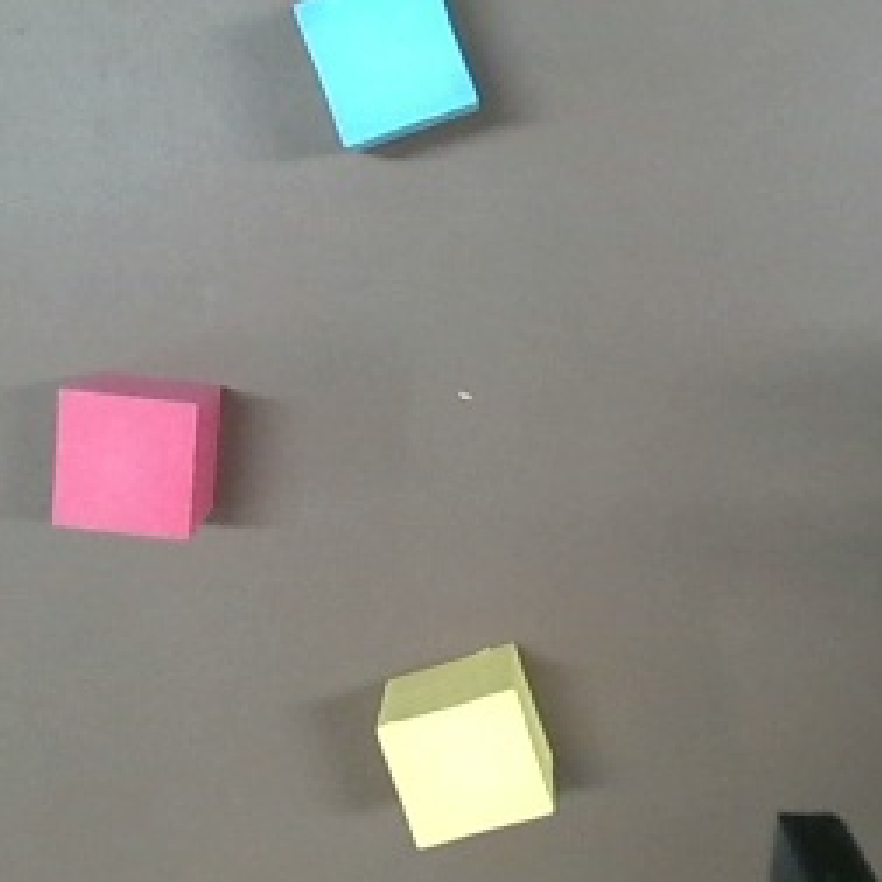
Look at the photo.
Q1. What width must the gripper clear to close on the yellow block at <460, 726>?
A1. about 2.6 inches

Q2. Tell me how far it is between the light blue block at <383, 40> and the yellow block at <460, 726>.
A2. about 11.4 inches

